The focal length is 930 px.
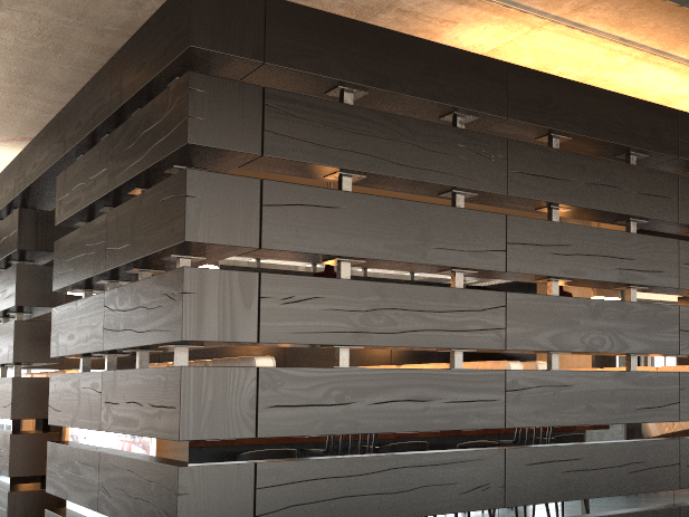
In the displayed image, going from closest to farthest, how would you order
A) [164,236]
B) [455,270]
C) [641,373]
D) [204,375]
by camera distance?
1. [204,375]
2. [164,236]
3. [455,270]
4. [641,373]

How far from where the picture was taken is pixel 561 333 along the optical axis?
469 centimetres

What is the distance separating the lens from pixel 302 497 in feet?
13.2

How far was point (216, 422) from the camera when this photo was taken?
12.9 feet

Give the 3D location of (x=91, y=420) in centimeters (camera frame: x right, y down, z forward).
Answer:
(-120, 82, 512)

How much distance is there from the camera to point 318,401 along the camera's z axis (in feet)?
13.4

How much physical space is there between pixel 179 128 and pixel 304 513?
64.4 inches

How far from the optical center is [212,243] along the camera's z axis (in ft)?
13.1

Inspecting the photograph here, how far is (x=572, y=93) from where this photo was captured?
489cm

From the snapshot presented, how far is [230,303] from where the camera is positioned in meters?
4.00

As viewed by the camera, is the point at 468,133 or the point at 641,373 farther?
the point at 641,373

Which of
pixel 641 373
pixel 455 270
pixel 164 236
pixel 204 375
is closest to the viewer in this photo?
pixel 204 375

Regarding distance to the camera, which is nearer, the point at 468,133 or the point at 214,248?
the point at 214,248

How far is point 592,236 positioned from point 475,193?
2.34 ft

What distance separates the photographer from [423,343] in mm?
4343

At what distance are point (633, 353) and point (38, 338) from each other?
427cm

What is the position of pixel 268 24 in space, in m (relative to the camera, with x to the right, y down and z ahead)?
(-0.28, -0.97, 4.21)

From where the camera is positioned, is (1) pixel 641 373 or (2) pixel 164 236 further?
(1) pixel 641 373

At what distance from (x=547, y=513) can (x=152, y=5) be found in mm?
3339

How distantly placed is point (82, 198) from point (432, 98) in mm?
2092

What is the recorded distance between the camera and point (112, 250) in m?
4.95

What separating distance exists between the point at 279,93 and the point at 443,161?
804 millimetres

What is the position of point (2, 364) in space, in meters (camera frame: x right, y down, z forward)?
(-2.37, 0.80, 7.72)
